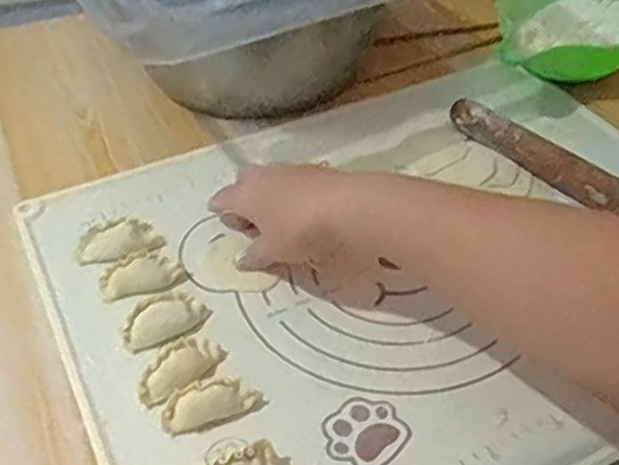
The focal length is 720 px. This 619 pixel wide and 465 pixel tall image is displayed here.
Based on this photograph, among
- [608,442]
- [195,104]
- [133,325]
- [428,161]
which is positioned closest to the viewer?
[608,442]

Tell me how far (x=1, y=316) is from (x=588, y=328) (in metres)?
0.39

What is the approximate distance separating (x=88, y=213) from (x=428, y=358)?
296mm

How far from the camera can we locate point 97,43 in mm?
795

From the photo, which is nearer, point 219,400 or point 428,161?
point 219,400

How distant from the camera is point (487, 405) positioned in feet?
1.45

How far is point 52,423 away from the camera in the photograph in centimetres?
43.9

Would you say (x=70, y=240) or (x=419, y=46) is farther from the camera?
(x=419, y=46)

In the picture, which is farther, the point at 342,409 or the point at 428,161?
the point at 428,161

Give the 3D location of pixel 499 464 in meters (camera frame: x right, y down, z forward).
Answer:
(0.111, 0.135, 0.409)

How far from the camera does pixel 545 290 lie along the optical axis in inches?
13.77

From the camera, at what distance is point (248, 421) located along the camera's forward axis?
43.1cm

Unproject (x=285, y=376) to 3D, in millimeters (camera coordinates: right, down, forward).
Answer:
(-15, 93, 459)

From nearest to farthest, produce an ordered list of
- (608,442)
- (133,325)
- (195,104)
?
(608,442) < (133,325) < (195,104)

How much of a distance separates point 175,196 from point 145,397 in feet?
0.69

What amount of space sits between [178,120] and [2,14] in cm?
140.7

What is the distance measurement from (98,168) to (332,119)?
21.0 cm

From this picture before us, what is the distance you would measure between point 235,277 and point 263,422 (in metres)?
0.13

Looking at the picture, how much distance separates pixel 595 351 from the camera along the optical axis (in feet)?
1.09

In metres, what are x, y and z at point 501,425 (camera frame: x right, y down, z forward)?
(0.117, 0.117, 0.429)

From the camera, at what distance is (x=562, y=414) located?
430 millimetres

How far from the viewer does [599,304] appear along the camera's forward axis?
0.33m

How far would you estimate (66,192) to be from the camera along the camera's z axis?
0.60 meters
